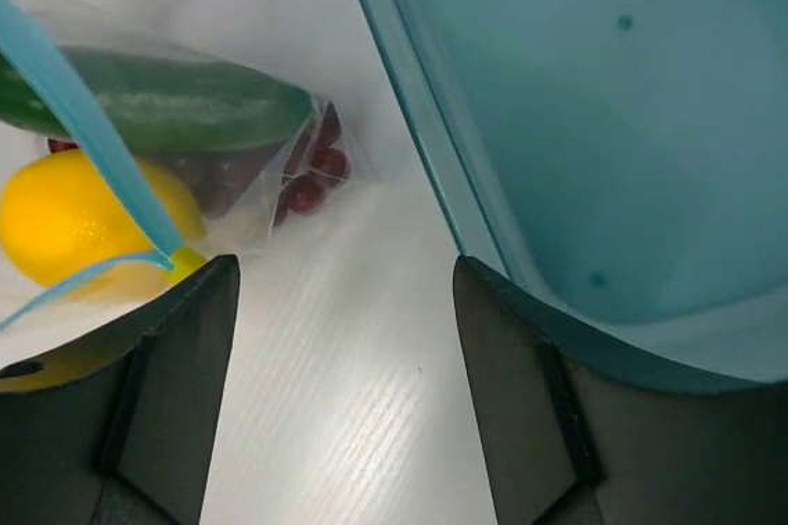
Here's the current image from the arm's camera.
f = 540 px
Guess how far the yellow lemon is from the lens.
A) 0.11 m
B) 0.39 m
C) 0.06 m
D) 0.21 m
D)

Guess how far the cucumber is from the lens.
A) 0.08 m
B) 0.36 m
C) 0.22 m
D) 0.13 m
C)

The yellow lemon, left or right of the fingertips, and how much?
A) right by 0.11 m
B) left by 0.11 m
B)

How much left-right adjustment before the fingers are lined up with the cucumber?
A) left by 0.07 m
B) right by 0.07 m
A)

